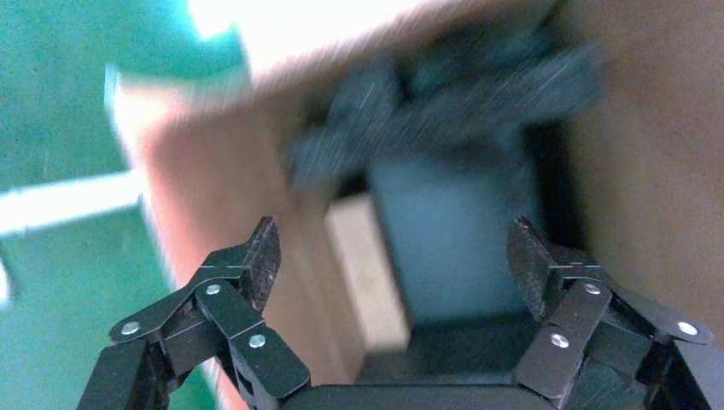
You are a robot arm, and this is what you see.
Relative to the camera, pixel (x=85, y=19) sits at a depth of 16.2 inches.
Pixel (x=343, y=155) has a depth from the camera of 13.4 inches.
The estimated depth of pixel (x=38, y=46) from the camera is 17.0 inches.
The z-distance from the camera to pixel (x=497, y=227) is 16.6 inches.
